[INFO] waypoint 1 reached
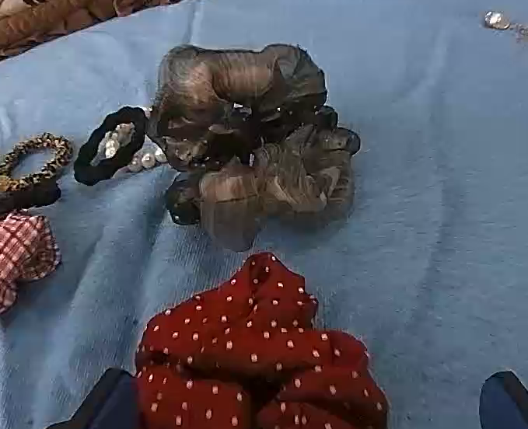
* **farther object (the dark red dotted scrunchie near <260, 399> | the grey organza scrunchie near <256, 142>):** grey organza scrunchie
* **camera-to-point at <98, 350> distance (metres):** 0.188
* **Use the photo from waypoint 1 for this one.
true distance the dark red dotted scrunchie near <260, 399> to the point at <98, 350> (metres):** 0.087
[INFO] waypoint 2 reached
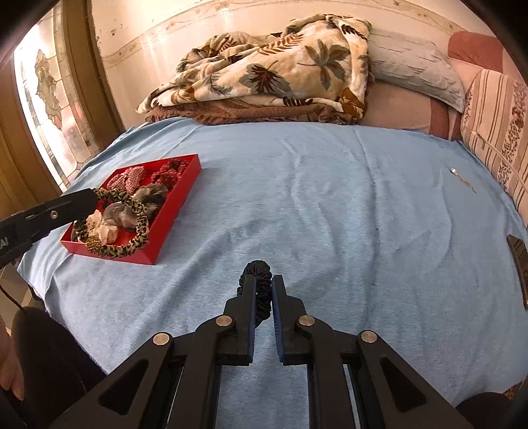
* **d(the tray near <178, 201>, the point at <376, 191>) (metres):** 0.312
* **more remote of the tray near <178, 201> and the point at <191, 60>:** point at <191, 60>
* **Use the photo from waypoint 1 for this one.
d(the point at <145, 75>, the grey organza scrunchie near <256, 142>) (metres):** 0.188
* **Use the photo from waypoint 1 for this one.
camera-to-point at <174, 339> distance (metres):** 0.153
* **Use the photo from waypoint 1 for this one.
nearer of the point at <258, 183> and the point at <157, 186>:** point at <258, 183>
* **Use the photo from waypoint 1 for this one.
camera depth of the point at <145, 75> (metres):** 0.354
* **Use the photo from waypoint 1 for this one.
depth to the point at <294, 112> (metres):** 0.214
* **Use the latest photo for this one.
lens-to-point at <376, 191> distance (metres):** 0.280
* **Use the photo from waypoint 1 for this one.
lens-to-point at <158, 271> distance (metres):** 0.213
